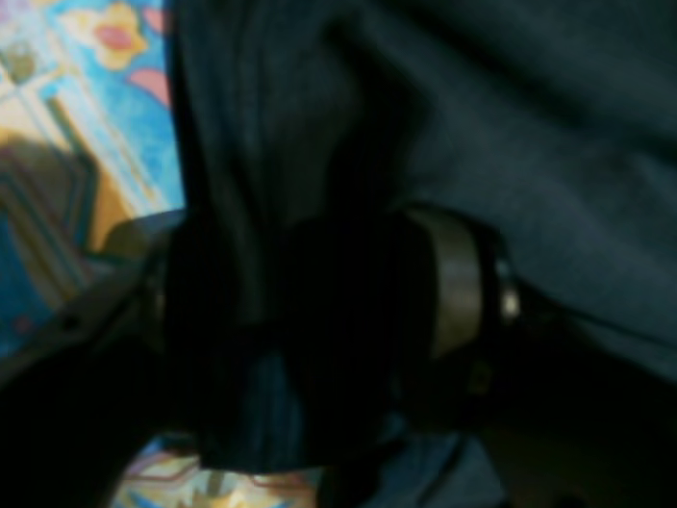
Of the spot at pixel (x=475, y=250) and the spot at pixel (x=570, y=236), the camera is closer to the spot at pixel (x=475, y=250).
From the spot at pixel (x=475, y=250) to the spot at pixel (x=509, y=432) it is 3.0 cm.
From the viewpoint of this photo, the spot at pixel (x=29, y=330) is 11.4 cm away.
